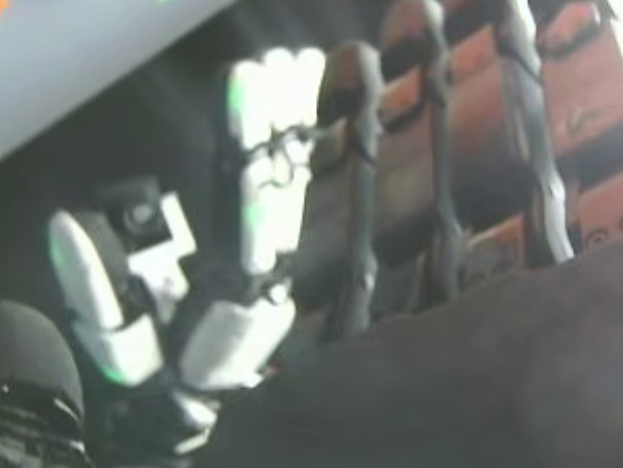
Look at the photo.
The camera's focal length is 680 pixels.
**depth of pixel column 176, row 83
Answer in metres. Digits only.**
0.893

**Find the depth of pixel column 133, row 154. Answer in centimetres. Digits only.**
88.1

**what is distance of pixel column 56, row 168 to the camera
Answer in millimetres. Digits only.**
866

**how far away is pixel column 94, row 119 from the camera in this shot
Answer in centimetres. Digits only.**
87.0

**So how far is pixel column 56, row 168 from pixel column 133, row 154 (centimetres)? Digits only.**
9.0

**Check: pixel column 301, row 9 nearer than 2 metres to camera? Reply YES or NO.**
YES

